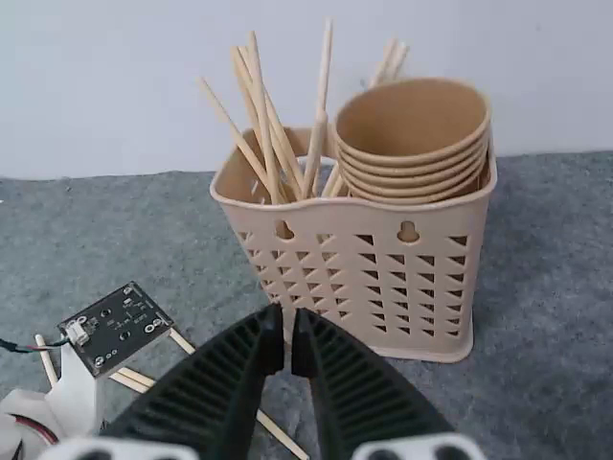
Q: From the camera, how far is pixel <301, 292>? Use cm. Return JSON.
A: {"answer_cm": 28.5}
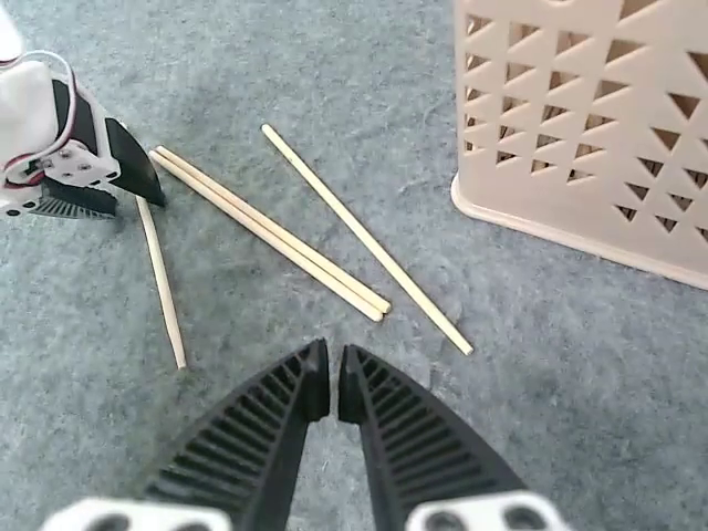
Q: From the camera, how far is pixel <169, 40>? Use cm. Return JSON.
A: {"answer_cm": 39.6}
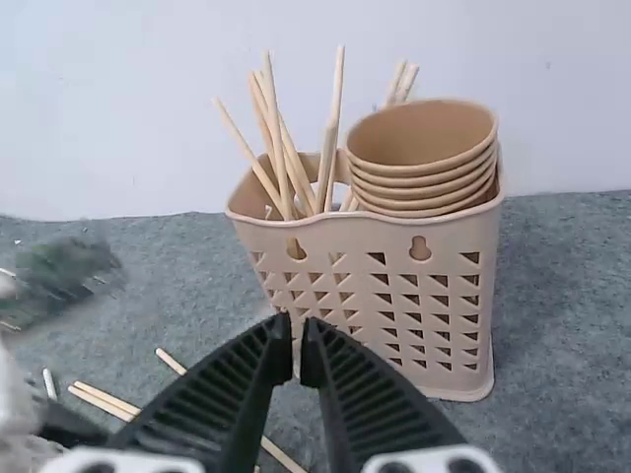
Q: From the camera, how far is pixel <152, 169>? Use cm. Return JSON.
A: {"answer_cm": 55.1}
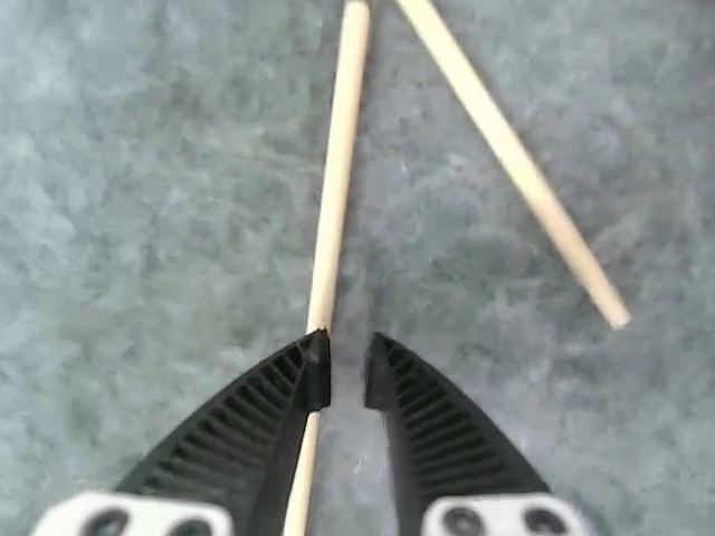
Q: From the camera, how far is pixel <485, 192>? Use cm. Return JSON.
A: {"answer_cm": 12.6}
